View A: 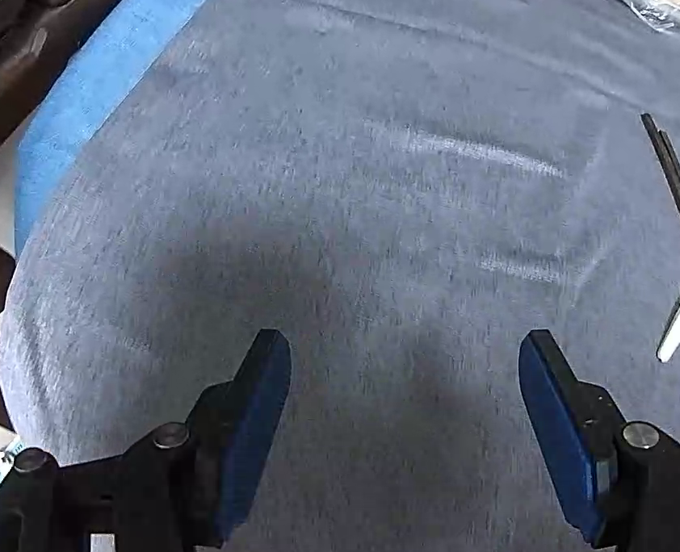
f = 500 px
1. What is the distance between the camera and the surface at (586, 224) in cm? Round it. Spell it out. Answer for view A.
Twenty-four centimetres.
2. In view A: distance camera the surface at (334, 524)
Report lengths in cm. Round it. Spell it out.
Sixteen centimetres.
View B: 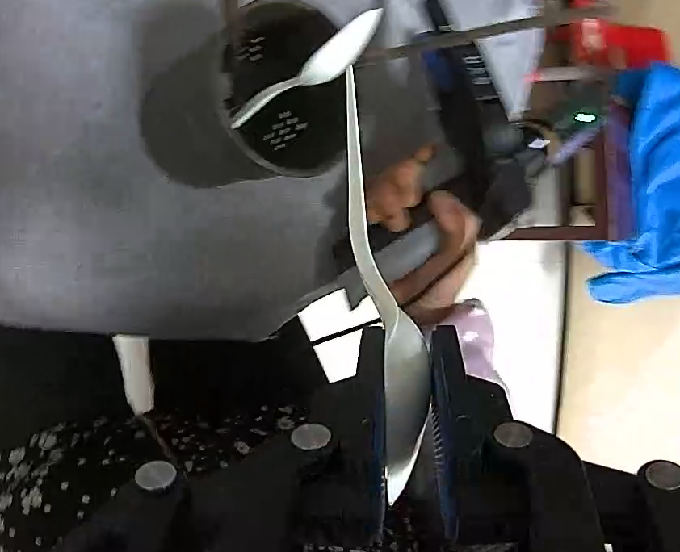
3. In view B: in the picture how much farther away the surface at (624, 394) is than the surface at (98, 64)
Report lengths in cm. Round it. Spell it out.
One hundred thirty-six centimetres.
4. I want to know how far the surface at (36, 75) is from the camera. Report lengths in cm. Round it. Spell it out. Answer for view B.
Twenty-one centimetres.
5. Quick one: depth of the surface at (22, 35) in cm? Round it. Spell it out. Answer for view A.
Twenty-one centimetres.
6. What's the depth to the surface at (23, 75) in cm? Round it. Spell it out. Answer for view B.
Twenty centimetres.
